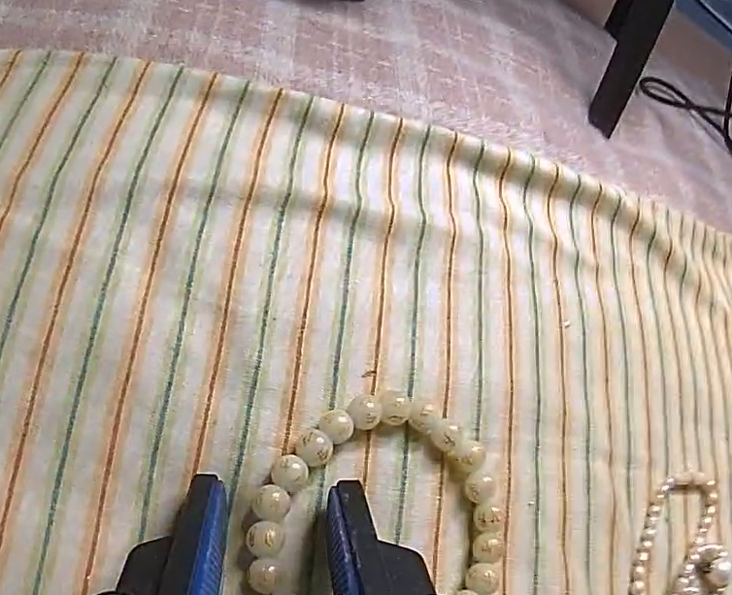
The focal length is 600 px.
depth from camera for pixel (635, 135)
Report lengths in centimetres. 25.5 cm
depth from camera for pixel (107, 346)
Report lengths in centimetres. 11.4 cm
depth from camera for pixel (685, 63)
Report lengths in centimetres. 34.6 cm
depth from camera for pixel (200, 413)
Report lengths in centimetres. 11.7 cm
